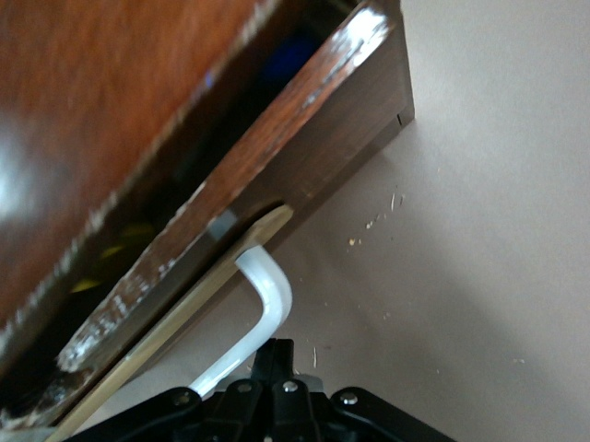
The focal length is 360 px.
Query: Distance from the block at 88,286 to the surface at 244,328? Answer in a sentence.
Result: The distance is about 229 mm.
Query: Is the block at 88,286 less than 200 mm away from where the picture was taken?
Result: Yep.
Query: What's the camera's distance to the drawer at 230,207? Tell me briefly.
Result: Estimated at 103 mm.
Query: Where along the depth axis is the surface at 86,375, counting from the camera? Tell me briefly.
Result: About 134 mm from the camera.
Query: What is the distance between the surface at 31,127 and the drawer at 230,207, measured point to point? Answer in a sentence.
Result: I'd say 53 mm.
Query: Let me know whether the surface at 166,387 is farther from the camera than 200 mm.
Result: Yep.
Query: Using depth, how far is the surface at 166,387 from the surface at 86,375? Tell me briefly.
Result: Looks like 251 mm.
